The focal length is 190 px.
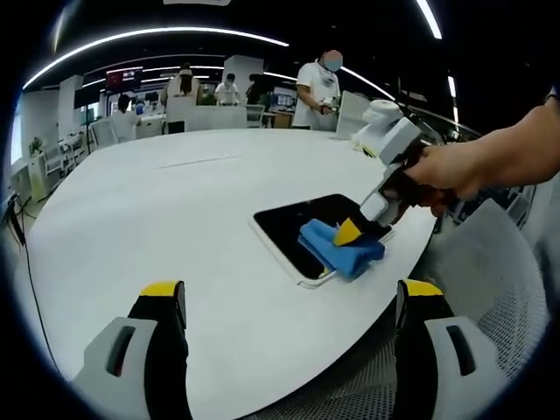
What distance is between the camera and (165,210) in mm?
316

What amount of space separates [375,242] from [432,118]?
229.41 inches

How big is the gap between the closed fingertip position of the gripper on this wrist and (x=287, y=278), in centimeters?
11.2

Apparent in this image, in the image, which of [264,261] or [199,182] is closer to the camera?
[264,261]

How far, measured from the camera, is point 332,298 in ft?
0.68

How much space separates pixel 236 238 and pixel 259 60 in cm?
580.4

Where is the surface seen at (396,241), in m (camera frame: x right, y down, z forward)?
(0.218, 0.064, 0.322)

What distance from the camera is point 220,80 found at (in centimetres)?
422.7

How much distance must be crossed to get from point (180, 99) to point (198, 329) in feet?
8.42

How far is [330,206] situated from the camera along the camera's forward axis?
39.5 centimetres

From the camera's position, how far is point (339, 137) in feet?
4.26

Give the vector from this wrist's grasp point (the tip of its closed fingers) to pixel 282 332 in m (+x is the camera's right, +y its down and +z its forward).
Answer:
(-0.003, 0.078, 0.041)

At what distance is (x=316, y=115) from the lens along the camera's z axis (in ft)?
5.37

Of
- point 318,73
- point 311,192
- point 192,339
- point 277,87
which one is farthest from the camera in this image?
point 277,87

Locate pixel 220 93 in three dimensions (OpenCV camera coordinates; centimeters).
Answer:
(-145.3, -254.0, 326.0)

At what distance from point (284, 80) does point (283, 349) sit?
5.94 meters

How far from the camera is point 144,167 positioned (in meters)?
0.50

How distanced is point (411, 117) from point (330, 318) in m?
0.26

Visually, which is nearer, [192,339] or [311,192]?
[192,339]

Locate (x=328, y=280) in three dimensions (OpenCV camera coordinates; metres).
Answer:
(0.055, 0.094, 0.232)

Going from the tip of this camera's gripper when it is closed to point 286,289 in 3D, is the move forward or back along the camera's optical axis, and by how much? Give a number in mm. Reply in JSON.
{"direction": "forward", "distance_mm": 91}

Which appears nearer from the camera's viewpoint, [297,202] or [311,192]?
[297,202]

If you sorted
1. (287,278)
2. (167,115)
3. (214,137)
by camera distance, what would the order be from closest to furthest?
(287,278)
(214,137)
(167,115)

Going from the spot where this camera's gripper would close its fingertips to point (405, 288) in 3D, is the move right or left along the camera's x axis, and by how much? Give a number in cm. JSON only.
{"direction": "right", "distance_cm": 6.9}

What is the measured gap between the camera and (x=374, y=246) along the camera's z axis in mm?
233

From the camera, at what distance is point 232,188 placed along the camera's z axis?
0.43 meters

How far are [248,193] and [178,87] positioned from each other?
7.750ft
